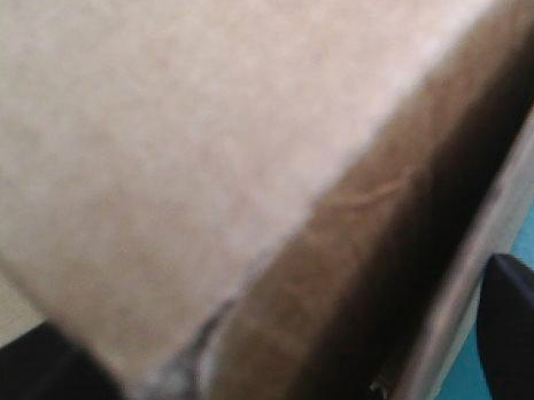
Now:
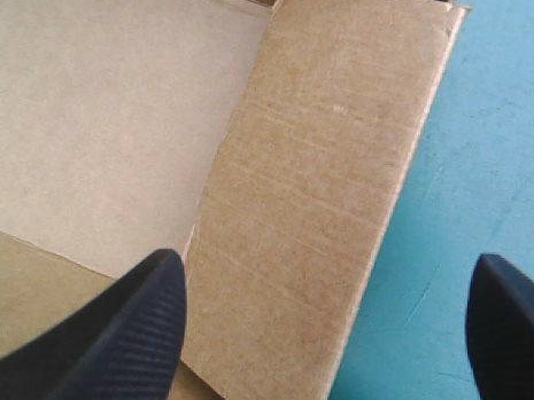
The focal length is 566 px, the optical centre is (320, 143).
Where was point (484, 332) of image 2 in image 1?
on the gripper
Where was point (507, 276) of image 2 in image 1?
on the gripper
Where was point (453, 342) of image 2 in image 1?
out of view
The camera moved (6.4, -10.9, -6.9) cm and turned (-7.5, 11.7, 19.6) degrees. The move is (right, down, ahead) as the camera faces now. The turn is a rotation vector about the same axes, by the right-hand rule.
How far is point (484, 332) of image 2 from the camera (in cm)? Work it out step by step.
Same point in image 1: it moves with the camera, so can't triangulate
Depth ≈ 11.0 cm
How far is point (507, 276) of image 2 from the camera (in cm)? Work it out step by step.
Same point in image 1: it moves with the camera, so can't triangulate
Depth ≈ 10.7 cm
